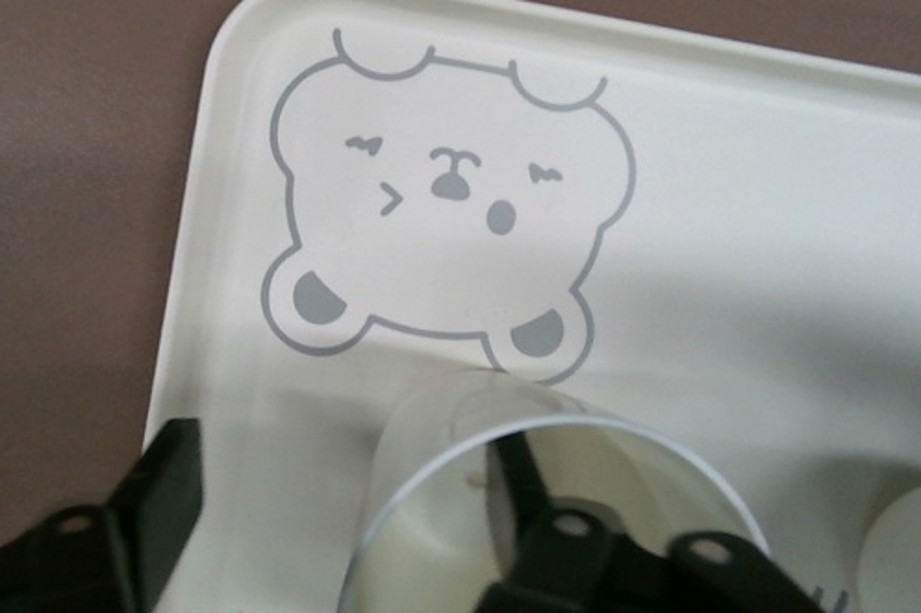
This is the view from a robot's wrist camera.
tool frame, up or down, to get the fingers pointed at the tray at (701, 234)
up

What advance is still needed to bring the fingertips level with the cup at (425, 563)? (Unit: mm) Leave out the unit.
16

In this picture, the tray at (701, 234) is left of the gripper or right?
right

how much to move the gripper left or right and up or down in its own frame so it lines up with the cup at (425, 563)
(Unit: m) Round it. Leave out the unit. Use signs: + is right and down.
(+0.02, +0.03)

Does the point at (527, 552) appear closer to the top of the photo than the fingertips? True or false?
false

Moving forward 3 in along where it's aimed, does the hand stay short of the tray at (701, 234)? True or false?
false

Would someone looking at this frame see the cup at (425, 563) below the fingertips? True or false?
true

